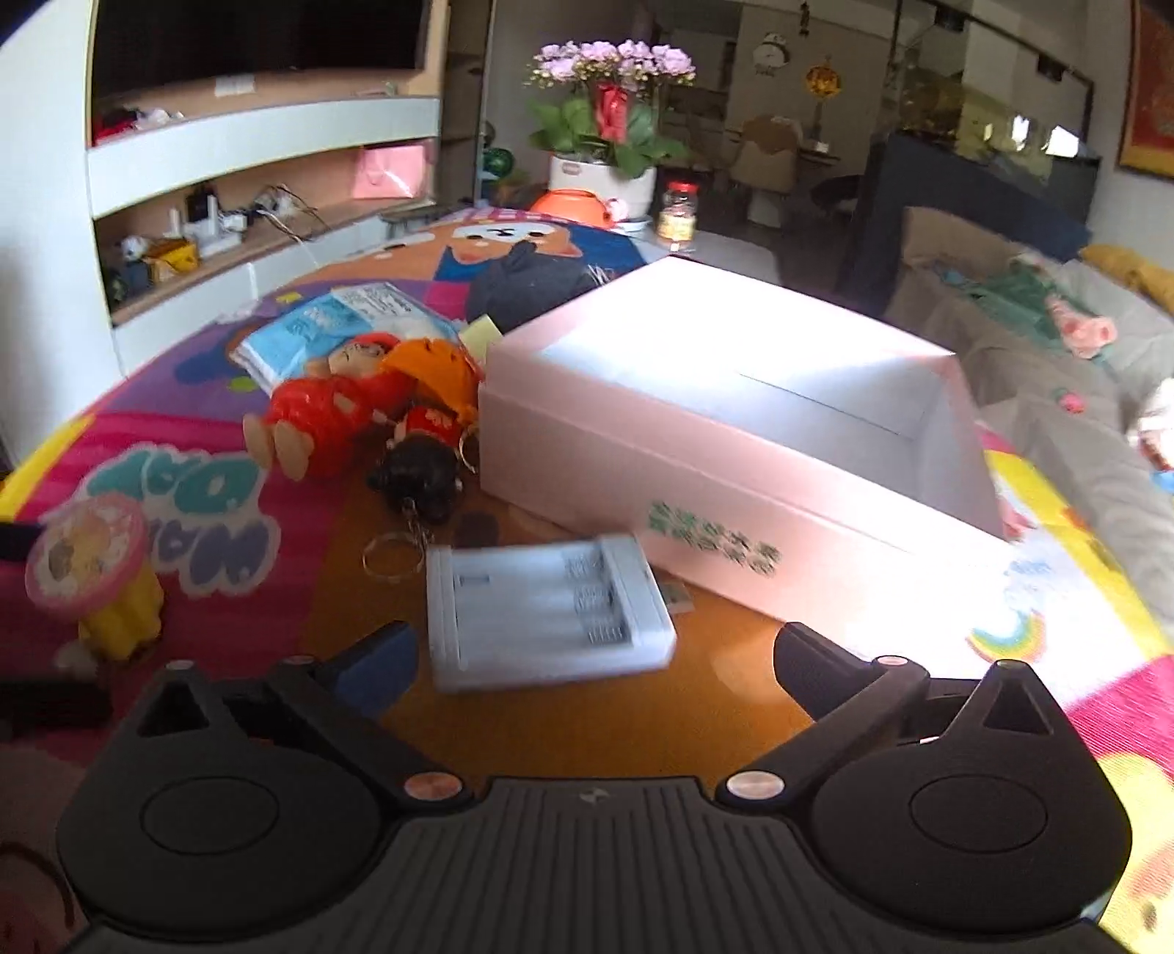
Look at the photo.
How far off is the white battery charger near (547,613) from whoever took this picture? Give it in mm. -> 168 mm.
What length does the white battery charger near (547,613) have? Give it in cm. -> Roughly 7.5 cm at its longest.
